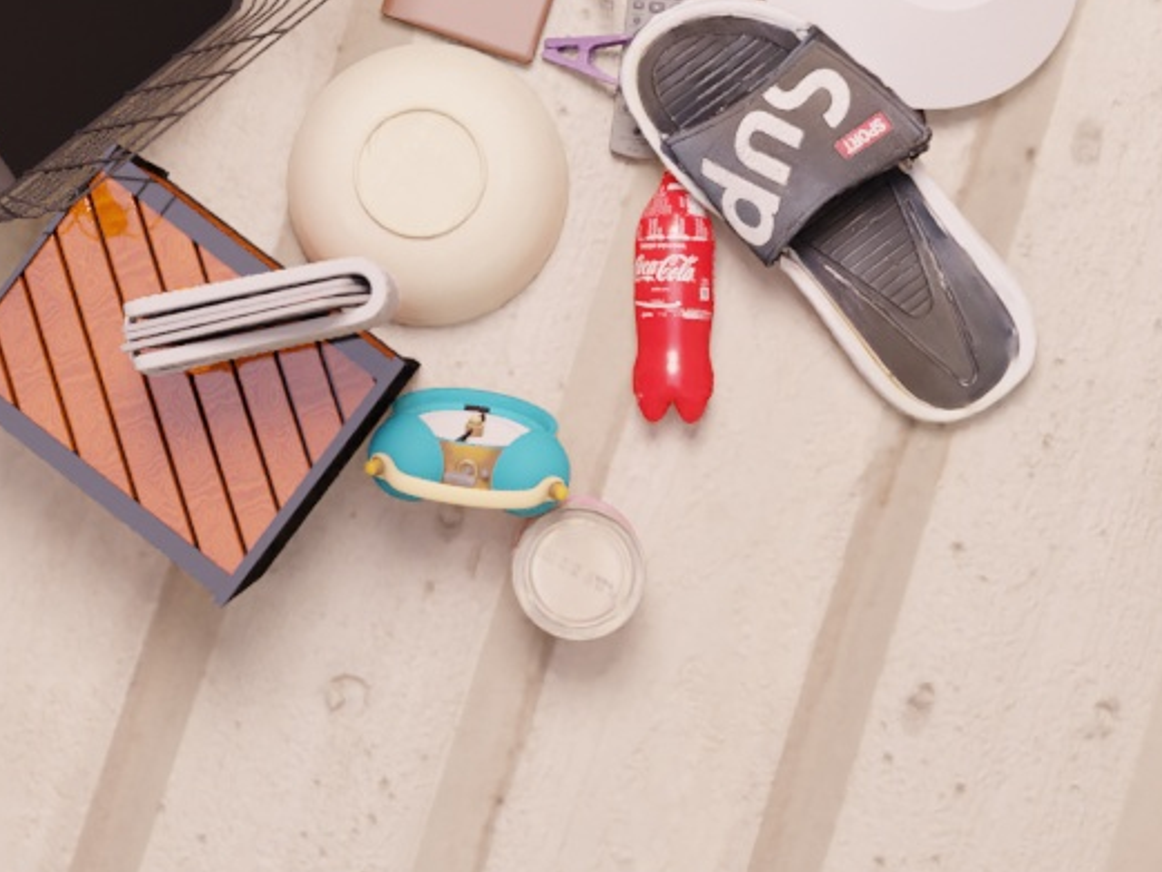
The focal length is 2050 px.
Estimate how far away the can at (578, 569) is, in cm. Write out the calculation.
Opposite edges: (578, 496), (578, 642)
Real span ≈ 7.3 cm
Span in the image = 642 − 496 = 146 px
Depth = focal length × real span ÷ span in the image = 2050 × 7.3 ÷ 146 = 102.5 cm
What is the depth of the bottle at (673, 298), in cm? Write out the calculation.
Opposite edges: (665, 174), (662, 419)
Real span ≈ 12.6 cm
Span in the image = √((665 − 662)² + (419 − 174)²) = 245 px
Depth = focal length × real span ÷ span in the image = 2050 × 12.6 ÷ 245 = 105.4 cm
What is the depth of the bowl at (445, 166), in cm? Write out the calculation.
Opposite edges: (424, 38), (424, 328)
Real span ≈ 14.9 cm
Span in the image = 328 − 38 = 290 px
Depth = focal length × real span ÷ span in the image = 2050 × 14.9 ÷ 290 = 105.3 cm
